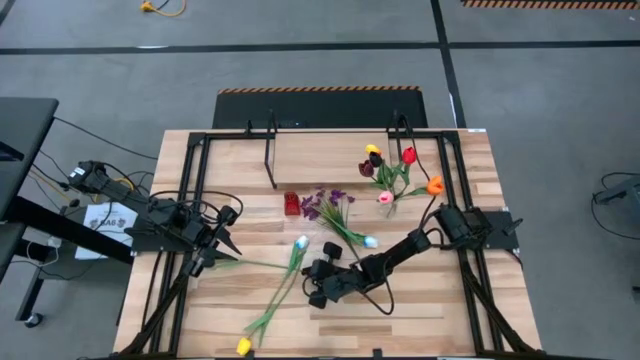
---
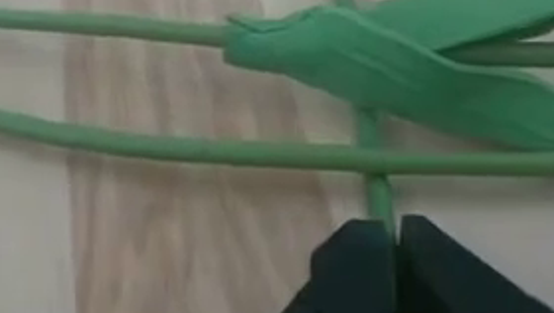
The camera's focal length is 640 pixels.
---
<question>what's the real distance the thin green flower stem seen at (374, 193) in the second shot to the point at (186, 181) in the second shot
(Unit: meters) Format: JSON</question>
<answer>{"answer_m": 0.035}</answer>
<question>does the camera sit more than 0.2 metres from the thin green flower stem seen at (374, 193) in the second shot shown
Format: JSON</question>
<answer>{"answer": false}</answer>
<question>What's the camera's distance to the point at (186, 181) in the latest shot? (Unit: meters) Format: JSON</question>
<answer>{"answer_m": 0.122}</answer>
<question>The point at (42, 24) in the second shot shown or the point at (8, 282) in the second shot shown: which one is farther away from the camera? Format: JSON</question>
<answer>{"answer": "point at (42, 24) in the second shot shown"}</answer>
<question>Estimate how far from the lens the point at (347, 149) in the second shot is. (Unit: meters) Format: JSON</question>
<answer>{"answer_m": 0.121}</answer>
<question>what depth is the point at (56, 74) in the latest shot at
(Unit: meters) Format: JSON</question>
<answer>{"answer_m": 0.140}</answer>
